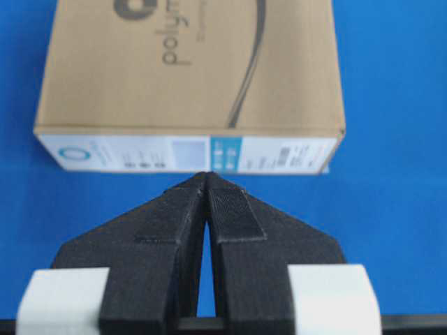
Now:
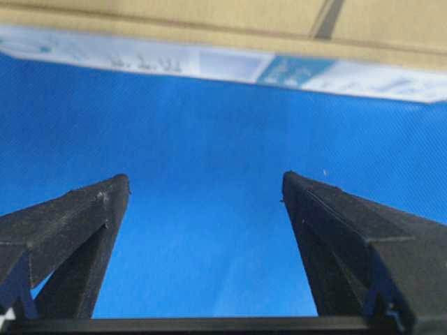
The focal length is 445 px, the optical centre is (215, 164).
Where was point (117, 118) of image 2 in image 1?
[129, 202]
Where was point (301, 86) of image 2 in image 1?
[237, 169]
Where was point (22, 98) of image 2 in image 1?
[71, 195]
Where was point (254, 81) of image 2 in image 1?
[209, 169]
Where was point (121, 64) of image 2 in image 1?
[130, 164]
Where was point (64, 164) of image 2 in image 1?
hidden
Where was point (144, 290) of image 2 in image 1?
hidden
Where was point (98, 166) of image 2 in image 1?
hidden
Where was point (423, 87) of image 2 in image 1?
[298, 155]
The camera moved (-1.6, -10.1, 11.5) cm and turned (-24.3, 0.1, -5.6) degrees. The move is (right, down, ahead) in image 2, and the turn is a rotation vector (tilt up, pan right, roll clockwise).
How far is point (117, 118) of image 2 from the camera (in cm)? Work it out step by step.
Same point in image 1: (129, 202)
Lens distortion: small
With the camera's turn undone = (129, 202) rotated by (24.3, -0.1, 5.6) degrees = (129, -2)
Disparity in y = -2 - 118 = -120 px
Pixels from centre = -2 - 164 = -166 px
Depth = (focal length · move down - pixels from centre · move ahead) / disparity = (445 · (-10.1) - (-166) · 11.5) / (-120) = (-4494.5 - (-1909)) / (-120) = -2585.5 / (-120) = 21.5 cm
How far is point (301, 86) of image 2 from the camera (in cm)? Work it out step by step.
Same point in image 1: (237, 169)
Lens distortion: small
With the camera's turn undone = (237, 169) rotated by (24.3, -0.1, 5.6) degrees = (247, -28)
Disparity in y = -28 - 86 = -114 px
Pixels from centre = -28 - 164 = -192 px
Depth = (focal length · move down - pixels from centre · move ahead) / disparity = (445 · (-10.1) - (-192) · 11.5) / (-114) = (-4494.5 - (-2208)) / (-114) = -2286.5 / (-114) = 20.1 cm
